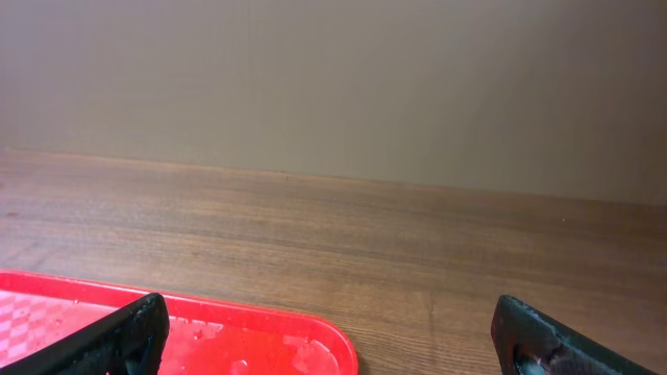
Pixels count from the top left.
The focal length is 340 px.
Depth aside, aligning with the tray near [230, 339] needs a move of 9 cm left and 18 cm down.
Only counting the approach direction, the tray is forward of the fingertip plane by 14 cm.
